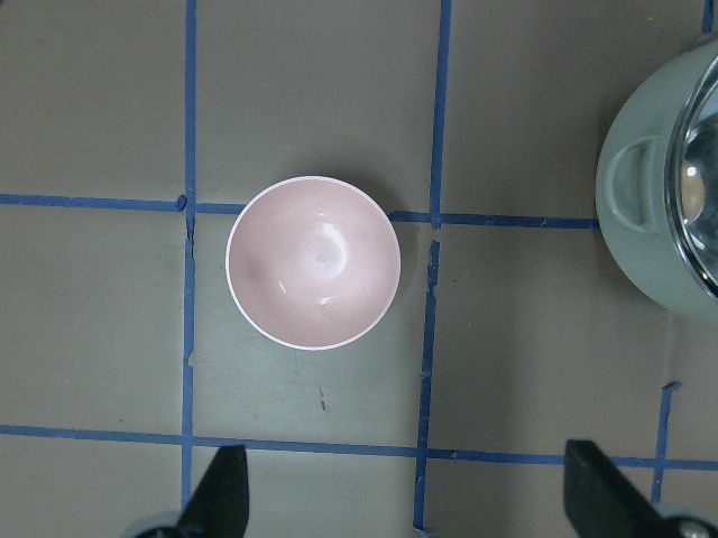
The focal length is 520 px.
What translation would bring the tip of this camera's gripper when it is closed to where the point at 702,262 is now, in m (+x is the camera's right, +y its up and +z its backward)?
(0.234, 0.062, -0.214)

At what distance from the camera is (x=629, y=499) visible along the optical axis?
113 millimetres

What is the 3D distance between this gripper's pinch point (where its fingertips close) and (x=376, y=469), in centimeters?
39.9

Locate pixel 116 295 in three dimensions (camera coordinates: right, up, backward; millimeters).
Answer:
(-248, -27, -520)

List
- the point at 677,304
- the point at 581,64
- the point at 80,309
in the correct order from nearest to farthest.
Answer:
the point at 677,304
the point at 581,64
the point at 80,309

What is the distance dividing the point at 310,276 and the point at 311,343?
0.254 ft

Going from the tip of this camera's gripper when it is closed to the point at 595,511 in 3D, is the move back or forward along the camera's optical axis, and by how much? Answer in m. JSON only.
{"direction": "back", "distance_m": 0.034}

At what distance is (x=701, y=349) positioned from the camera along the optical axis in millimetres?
511

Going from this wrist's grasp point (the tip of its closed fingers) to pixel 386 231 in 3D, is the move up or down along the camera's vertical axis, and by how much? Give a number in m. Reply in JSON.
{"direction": "up", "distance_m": 0.090}

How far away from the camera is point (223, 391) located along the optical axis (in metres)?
0.527

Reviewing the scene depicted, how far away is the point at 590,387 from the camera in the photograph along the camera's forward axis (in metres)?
0.517

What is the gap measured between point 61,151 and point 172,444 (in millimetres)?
313

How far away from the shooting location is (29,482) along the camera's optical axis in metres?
0.542

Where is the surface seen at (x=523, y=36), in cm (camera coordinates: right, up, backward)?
(14.9, 21.7, -48.5)

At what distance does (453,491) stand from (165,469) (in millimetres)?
299

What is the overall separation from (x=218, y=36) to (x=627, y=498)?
50.5cm

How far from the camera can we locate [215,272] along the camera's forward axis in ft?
1.689

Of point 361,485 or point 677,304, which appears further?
point 361,485

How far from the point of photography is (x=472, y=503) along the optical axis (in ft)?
1.748

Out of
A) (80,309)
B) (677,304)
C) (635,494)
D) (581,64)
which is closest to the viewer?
(635,494)

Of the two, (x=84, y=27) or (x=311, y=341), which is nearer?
(x=311, y=341)

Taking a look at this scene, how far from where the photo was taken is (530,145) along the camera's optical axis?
495 millimetres

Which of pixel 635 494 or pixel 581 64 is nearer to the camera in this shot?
pixel 635 494

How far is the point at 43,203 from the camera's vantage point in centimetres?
51.2

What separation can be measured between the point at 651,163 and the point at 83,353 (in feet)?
1.781

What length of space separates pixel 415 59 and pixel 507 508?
1.498ft

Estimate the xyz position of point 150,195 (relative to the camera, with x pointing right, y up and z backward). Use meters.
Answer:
(-0.209, 0.071, -0.508)
